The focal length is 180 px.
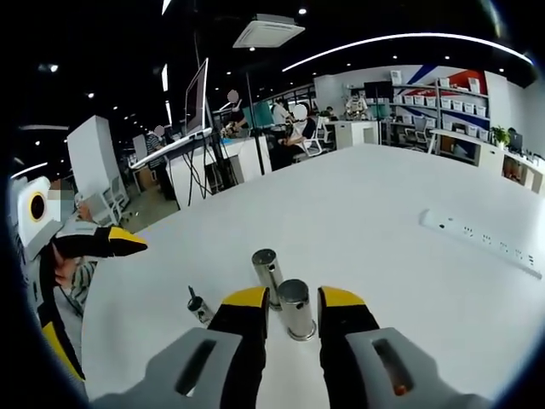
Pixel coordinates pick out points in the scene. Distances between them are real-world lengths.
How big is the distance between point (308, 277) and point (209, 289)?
11.7 centimetres

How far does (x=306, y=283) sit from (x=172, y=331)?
0.159 metres

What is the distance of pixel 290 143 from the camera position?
87.58 inches

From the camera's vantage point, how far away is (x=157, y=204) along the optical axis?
2.877 meters

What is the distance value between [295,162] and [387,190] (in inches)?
83.34

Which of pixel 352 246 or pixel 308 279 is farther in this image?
pixel 352 246

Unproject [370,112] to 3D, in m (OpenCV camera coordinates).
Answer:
(1.984, -2.220, 3.377)

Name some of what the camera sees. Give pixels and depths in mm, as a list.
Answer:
- metal pin (295, 314): 102 mm

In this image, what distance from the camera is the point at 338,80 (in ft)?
14.201

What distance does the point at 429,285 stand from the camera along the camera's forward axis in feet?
0.430

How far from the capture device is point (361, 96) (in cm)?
352.1

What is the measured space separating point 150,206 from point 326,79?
19.432 feet

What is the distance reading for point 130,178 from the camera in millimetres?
3509

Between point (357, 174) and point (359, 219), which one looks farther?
point (357, 174)

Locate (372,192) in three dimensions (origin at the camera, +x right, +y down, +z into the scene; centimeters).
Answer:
(18.1, -3.2, 33.5)

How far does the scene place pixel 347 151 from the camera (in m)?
0.692

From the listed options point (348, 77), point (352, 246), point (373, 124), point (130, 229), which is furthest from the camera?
point (348, 77)

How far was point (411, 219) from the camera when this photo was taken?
0.769 feet
